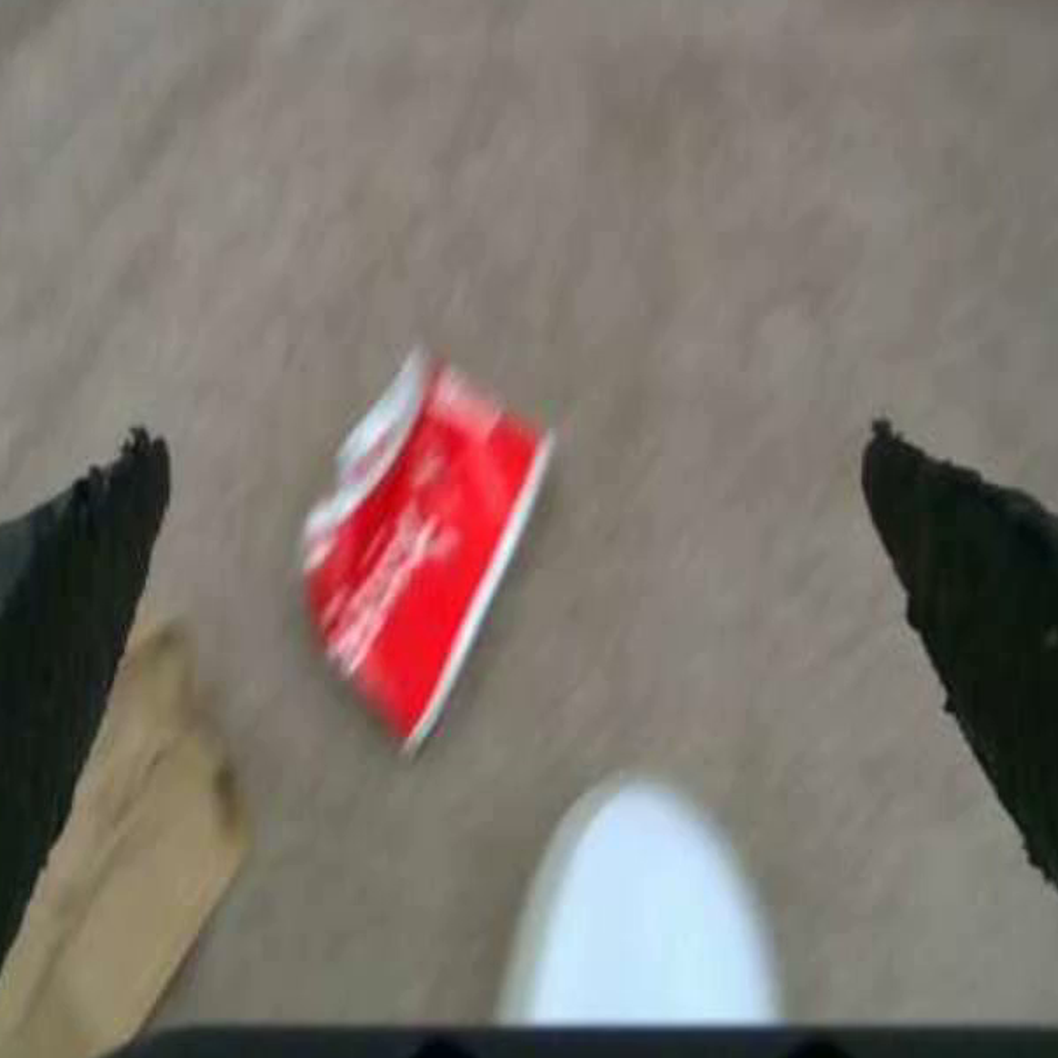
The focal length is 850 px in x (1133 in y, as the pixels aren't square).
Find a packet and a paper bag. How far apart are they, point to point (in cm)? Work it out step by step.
Packet: at (423, 551), depth ≈ 42.0 cm
Paper bag: at (107, 872), depth ≈ 32.6 cm
Gap across the image ≈ 14.7 cm
Depth gap = 42.0 - 32.6 = 9.4 cm
Straight-line distance = √(gap across the image² + depth gap²) = √(14.7² + 9.4²) = 17.4 cm
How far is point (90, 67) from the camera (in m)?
0.746
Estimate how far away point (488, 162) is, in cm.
65.5
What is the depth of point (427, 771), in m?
0.390
